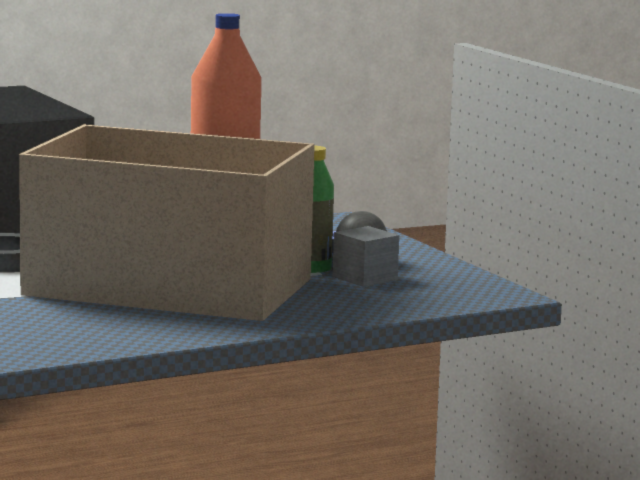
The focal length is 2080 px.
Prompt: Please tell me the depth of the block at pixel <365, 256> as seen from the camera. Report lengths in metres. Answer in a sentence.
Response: Measured from the camera, the block at pixel <365, 256> is 2.54 metres away.

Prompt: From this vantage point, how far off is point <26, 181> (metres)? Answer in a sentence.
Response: The distance between the camera and point <26, 181> comes out to 2.43 metres.

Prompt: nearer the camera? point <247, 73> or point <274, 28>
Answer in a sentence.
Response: Of point <247, 73> and point <274, 28>, the lower depth value goes to point <247, 73>.

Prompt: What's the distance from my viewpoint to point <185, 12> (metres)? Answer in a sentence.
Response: The camera is separated from point <185, 12> by 6.21 metres.

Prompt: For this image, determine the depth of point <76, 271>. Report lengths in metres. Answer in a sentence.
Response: Seen from the camera, point <76, 271> lies at a depth of 2.44 metres.

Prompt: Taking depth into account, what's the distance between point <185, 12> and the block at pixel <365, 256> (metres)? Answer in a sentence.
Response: Point <185, 12> and the block at pixel <365, 256> sit about 3.76 metres from each other.

